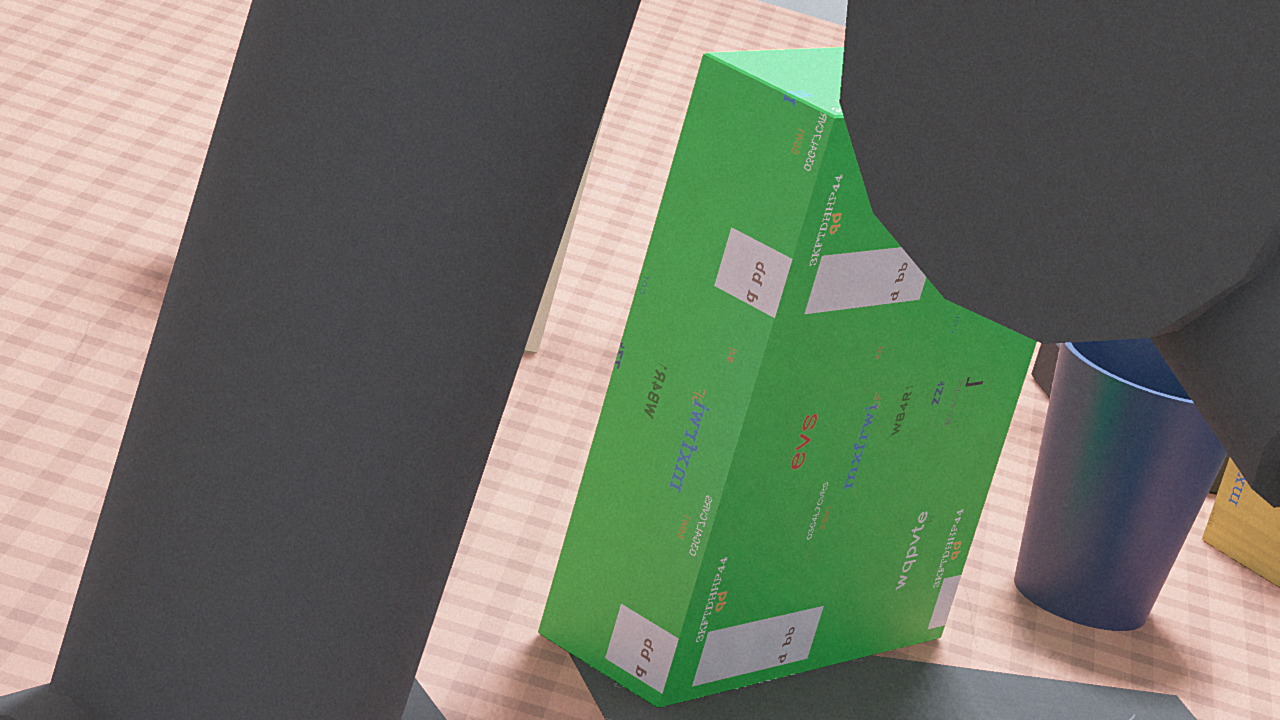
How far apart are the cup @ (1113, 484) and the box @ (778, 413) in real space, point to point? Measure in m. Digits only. 0.22
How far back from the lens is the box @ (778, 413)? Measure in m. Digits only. 1.26
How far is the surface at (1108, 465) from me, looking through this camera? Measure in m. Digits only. 1.43
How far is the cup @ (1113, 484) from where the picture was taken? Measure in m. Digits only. 1.44
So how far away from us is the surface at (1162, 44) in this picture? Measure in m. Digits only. 0.60
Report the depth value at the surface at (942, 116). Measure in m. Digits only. 0.62
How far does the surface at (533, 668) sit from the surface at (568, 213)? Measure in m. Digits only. 0.62
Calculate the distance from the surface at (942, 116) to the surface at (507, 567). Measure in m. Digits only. 0.75
